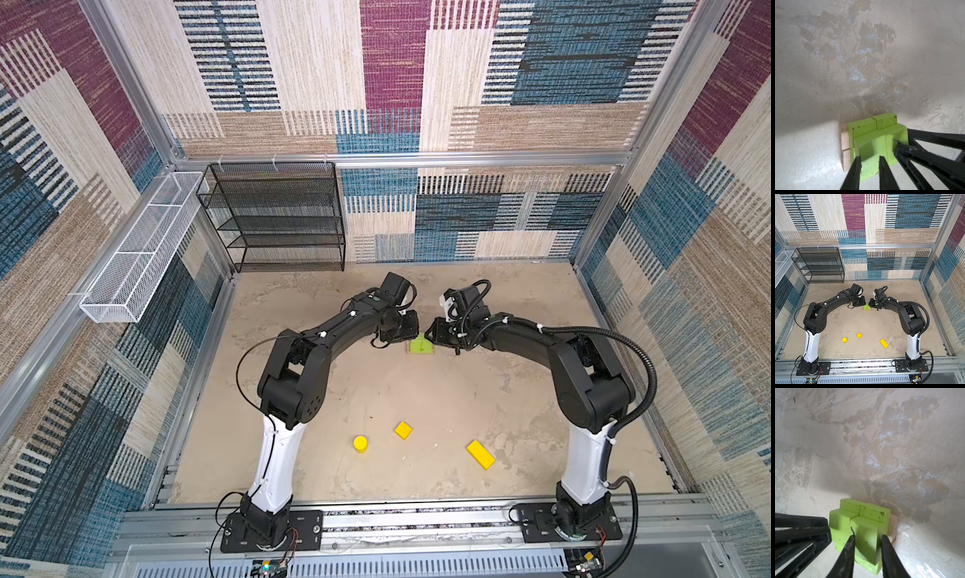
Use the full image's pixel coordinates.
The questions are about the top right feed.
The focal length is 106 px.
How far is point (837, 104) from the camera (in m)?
0.132
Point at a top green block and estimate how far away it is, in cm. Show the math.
Location: (871, 146)
Edges: (868, 133), (875, 174)
Apparent size = √((875 - 868)² + (174 - 133)²) = 42 px
Actual size ≈ 4.2 cm
Distance = focal length × actual size / apparent size = 106 × 4.2 / 42 = 10.6 cm
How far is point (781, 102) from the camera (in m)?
0.108
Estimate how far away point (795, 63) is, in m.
0.111
